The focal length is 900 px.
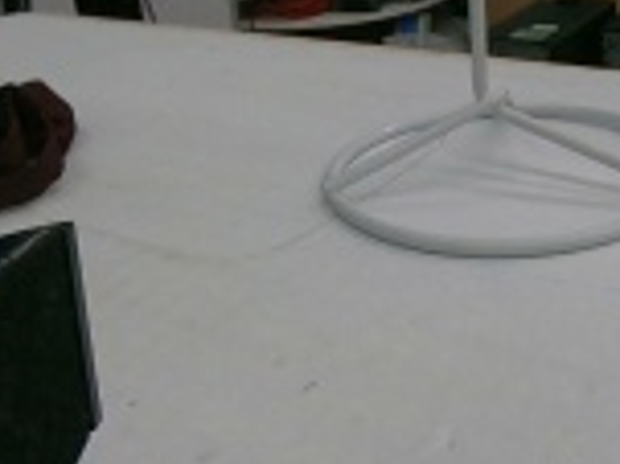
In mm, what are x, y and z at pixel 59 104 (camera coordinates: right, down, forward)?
(-112, -58, 422)

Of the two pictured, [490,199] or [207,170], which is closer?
[490,199]

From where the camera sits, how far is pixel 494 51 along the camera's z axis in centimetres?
166.8

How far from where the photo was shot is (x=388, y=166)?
0.358 metres

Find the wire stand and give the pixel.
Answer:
[502,170]

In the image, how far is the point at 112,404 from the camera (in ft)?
0.764

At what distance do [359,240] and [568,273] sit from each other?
7.2 centimetres

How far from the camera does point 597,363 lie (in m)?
0.222

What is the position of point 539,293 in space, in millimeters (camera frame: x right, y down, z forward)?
(67, 18, 255)

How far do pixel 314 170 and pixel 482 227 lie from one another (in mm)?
88

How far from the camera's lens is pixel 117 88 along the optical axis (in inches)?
19.85

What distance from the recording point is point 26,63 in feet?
1.894

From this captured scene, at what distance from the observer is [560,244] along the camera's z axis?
0.909 ft

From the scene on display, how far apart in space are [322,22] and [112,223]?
2795 millimetres

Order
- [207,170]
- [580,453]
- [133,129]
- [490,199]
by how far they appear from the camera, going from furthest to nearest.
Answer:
[133,129] → [207,170] → [490,199] → [580,453]

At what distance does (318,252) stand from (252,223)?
0.118 feet

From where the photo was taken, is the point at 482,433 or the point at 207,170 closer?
the point at 482,433

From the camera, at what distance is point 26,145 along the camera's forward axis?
0.385 meters
